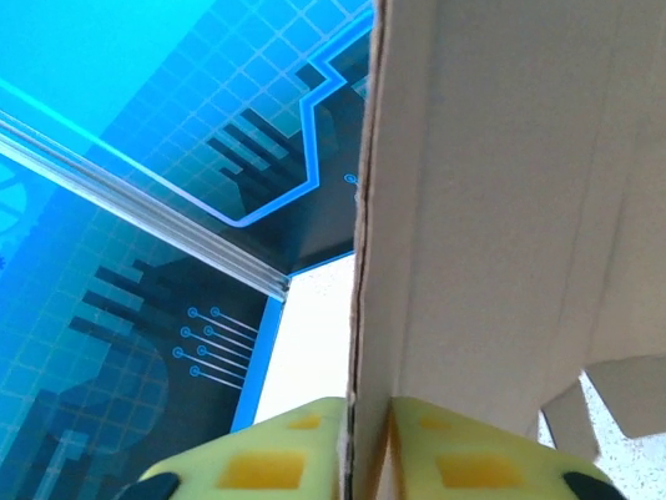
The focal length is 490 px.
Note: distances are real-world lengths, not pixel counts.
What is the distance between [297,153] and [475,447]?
2.076ft

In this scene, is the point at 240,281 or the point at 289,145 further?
the point at 240,281

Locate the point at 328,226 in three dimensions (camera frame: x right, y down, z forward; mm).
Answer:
(-7, -39, 809)

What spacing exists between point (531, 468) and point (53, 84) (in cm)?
76.1

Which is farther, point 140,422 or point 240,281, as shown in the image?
point 240,281

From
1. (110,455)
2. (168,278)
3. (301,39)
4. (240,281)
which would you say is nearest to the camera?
(301,39)

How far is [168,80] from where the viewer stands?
61.4 centimetres

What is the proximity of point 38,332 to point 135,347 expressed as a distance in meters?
0.14

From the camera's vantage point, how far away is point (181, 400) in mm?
816

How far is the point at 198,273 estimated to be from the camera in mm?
900

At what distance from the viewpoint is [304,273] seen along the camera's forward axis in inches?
35.86

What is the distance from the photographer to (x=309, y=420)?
0.08 meters

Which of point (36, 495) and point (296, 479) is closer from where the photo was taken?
point (296, 479)

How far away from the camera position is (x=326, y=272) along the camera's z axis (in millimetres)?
861

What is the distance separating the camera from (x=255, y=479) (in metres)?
0.07

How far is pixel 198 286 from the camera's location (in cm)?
89.3

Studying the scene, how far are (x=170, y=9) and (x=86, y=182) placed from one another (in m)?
0.38

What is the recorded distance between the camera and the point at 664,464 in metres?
0.36

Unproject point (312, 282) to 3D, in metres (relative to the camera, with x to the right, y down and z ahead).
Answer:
(-0.036, 0.058, 0.877)

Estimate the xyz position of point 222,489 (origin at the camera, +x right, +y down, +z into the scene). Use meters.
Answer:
(-0.014, 0.031, 0.064)

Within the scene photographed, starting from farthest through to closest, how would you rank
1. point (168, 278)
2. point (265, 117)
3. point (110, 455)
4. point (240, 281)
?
point (240, 281) > point (168, 278) > point (110, 455) > point (265, 117)

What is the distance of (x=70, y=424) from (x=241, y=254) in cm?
38.2

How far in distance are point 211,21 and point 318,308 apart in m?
0.47
